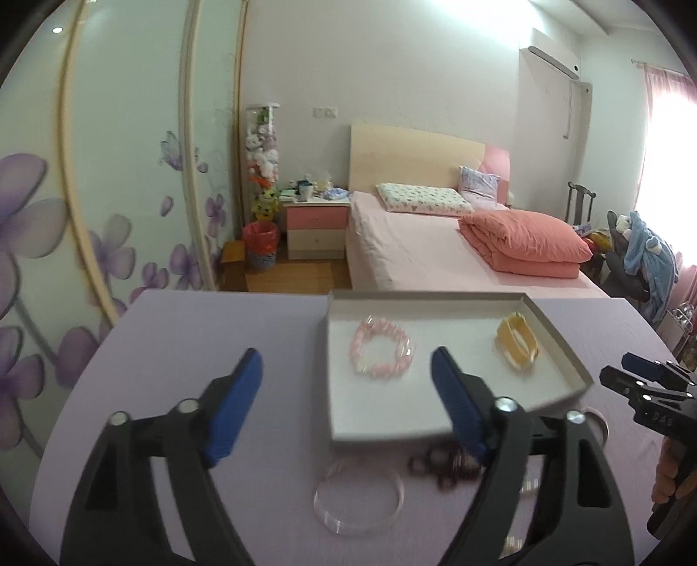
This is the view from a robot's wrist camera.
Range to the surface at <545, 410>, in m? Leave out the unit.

0.205

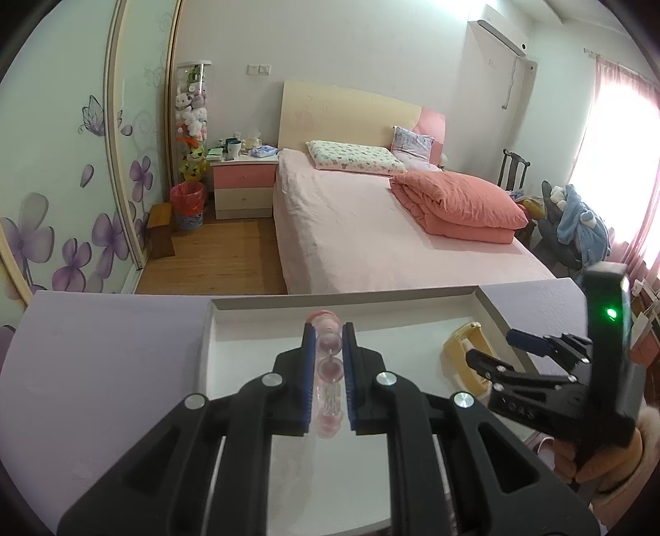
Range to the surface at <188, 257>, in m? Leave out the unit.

1.362

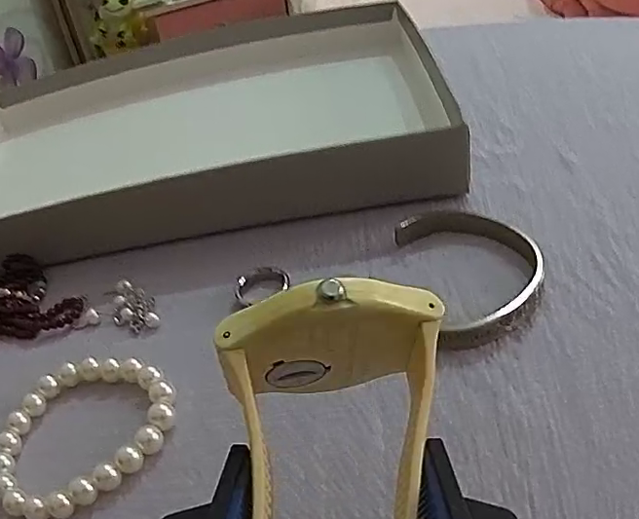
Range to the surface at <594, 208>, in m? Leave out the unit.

0.241

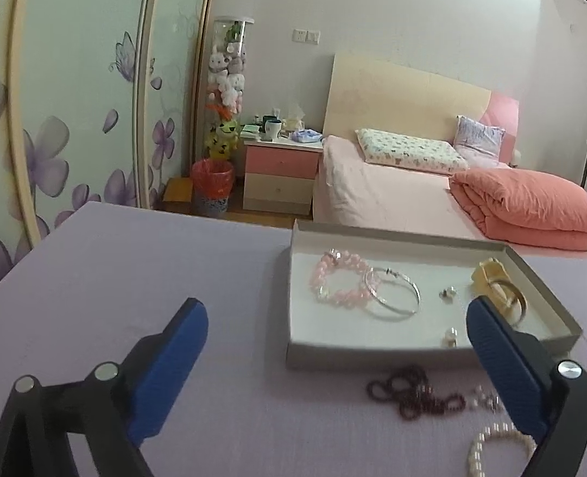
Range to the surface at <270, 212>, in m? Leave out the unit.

2.091

